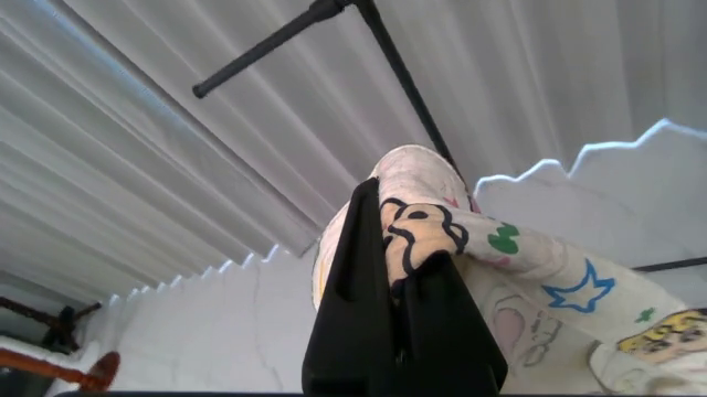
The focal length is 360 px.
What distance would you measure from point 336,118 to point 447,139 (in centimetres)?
44.3

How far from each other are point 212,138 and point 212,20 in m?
0.484

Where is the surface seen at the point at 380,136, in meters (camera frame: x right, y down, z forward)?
(0.126, -0.261, 1.425)

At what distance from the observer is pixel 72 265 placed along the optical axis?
2492 mm

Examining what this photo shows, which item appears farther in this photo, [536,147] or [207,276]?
[207,276]

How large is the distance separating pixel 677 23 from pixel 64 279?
368.8cm

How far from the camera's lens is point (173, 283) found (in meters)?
2.469

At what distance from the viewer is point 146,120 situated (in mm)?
1426

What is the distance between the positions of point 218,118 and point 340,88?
0.493m

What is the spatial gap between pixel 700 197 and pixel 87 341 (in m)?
3.618

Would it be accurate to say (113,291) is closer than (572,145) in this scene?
No

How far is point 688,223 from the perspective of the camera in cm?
107.0

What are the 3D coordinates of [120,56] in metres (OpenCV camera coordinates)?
(-0.796, -0.511, 1.246)

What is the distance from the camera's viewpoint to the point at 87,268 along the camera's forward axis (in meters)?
2.516

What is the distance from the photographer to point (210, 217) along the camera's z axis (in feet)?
6.188

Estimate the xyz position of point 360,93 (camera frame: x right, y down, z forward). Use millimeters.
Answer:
(43, -391, 1286)

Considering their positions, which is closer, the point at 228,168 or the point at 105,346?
the point at 228,168

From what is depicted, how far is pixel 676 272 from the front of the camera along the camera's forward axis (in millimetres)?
1009

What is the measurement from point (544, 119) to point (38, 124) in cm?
202.6

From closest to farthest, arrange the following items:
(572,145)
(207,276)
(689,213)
(689,213), (572,145), (207,276)

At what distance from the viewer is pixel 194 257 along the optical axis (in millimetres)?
2236

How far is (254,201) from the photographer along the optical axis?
1.740 meters

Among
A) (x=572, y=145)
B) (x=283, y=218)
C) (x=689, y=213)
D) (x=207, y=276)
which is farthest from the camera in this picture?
(x=207, y=276)
